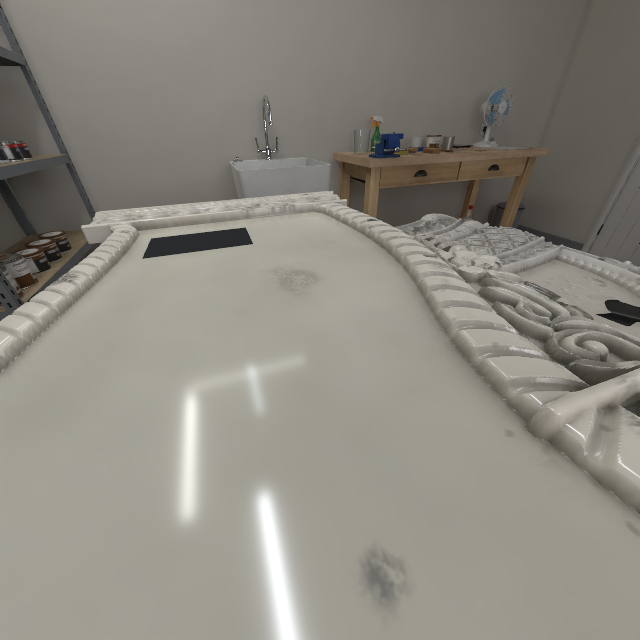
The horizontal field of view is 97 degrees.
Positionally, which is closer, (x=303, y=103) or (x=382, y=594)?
(x=382, y=594)

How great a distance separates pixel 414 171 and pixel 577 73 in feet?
6.472

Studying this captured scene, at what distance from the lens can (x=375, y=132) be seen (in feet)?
6.945

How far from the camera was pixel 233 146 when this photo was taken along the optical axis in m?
1.977

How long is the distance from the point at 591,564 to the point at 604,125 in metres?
3.528

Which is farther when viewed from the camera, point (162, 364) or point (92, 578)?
point (162, 364)

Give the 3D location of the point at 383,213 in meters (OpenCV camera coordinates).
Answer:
(0.593, -0.995, 2.636)

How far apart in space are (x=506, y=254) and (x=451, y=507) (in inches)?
30.79

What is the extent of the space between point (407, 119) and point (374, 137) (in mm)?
402

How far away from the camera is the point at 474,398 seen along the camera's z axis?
0.892 ft

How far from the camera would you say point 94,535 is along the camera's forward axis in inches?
7.32

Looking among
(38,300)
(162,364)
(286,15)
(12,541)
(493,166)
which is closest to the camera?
(12,541)

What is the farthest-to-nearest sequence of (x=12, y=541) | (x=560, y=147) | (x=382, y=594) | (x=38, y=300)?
(x=560, y=147) > (x=38, y=300) > (x=12, y=541) > (x=382, y=594)

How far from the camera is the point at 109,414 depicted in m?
0.265

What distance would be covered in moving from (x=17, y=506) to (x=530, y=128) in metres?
3.854

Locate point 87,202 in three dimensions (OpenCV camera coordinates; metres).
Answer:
(-1.477, -0.746, 1.792)

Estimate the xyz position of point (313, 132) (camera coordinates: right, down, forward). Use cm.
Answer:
(-4.8, -139.2, 209.5)

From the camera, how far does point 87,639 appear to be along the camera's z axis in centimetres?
14.8

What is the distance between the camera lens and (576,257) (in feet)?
2.582

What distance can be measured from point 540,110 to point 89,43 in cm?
349.2

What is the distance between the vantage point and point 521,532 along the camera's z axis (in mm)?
183

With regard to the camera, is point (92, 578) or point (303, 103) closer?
point (92, 578)

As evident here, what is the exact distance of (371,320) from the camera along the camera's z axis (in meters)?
0.384
